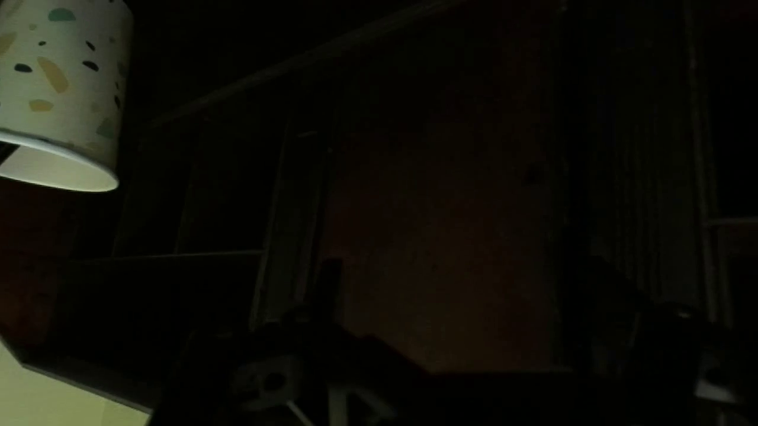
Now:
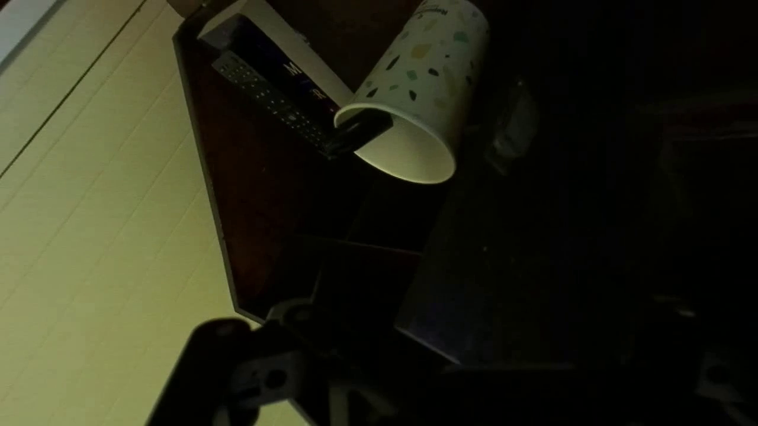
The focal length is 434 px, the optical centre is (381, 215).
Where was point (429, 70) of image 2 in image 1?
[15, 66]
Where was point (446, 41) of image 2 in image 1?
[38, 24]
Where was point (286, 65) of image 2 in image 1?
out of view
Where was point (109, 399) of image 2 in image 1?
out of view
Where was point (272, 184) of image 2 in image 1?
[18, 214]
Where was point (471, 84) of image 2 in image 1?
[99, 69]
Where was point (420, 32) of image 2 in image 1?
[4, 19]
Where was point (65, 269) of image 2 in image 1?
out of view
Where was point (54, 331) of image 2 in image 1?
out of view
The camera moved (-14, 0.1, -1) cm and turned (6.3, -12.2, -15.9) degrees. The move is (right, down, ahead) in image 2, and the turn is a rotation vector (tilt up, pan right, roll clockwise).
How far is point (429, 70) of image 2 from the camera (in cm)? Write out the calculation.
Match in image 1: (15, 66)
Lens distortion: small
Corrected for the turn = (15, 66) rotated by (-6.3, 12.2, 15.9) degrees = (197, 65)
Shift in x = 197 - 429 = -232 px
Pixels from centre = 197 - 381 = -184 px
Depth = (focal length * move right - pixels from centre * move ahead) / shift = (434 * (-14) - (-184) * (-1)) / (-232) = (-6076 - 184) / (-232) = -6260 / (-232) = 27.0 cm
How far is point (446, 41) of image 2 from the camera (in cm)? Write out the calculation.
Match in image 1: (38, 24)
Lens distortion: small
Corrected for the turn = (38, 24) rotated by (-6.3, 12.2, 15.9) degrees = (225, 35)
Shift in x = 225 - 446 = -221 px
Pixels from centre = 225 - 381 = -156 px
Depth = (focal length * move right - pixels from centre * move ahead) / shift = (434 * (-14) - (-156) * (-1)) / (-221) = (-6076 - 156) / (-221) = -6232 / (-221) = 28.2 cm
